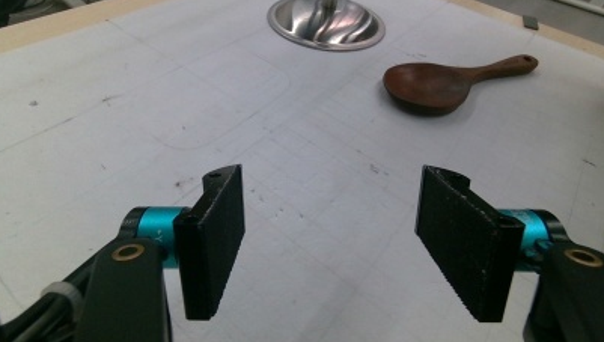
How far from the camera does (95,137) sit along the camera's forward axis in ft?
0.83

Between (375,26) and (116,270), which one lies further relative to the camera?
(375,26)

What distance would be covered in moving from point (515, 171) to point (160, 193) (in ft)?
0.93

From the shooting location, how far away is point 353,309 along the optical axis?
18.6 centimetres

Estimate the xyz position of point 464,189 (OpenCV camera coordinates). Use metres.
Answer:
(0.043, 0.005, 0.085)

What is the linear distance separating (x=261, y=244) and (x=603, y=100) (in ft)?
1.36

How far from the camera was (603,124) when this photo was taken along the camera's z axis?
33.2cm

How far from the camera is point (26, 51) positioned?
316 millimetres

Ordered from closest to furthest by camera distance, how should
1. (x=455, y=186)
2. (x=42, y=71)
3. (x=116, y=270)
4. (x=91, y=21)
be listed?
(x=116, y=270)
(x=455, y=186)
(x=42, y=71)
(x=91, y=21)

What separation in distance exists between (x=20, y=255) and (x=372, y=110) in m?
0.28

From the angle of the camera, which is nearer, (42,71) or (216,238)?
(216,238)

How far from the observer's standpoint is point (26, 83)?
0.28 m

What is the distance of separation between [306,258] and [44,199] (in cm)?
17.6

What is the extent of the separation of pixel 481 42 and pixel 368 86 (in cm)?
21.2

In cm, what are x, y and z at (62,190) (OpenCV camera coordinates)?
(-16.2, 1.3, 21.7)

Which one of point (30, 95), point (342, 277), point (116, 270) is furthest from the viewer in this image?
point (30, 95)

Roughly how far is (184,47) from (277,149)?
7.11 inches

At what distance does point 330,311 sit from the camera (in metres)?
0.18

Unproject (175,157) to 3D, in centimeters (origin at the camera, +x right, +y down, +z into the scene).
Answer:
(-9.6, -1.0, 24.7)

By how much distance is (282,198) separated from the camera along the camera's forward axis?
0.764 feet

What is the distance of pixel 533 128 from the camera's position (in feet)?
1.04

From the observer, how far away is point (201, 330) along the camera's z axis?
0.559ft

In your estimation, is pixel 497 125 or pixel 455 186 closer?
pixel 455 186
